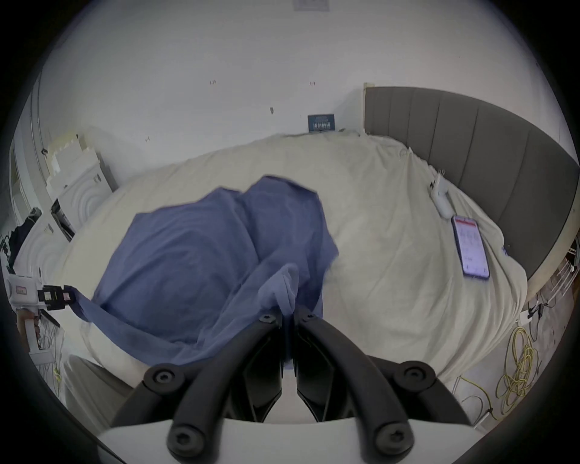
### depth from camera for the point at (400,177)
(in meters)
0.404 m.

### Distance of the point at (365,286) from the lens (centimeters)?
23.2 cm.

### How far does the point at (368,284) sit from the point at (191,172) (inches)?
32.6 in.

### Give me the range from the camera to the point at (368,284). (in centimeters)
23.3 cm.

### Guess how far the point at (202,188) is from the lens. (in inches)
20.3 in.

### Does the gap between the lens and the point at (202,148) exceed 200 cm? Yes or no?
No.

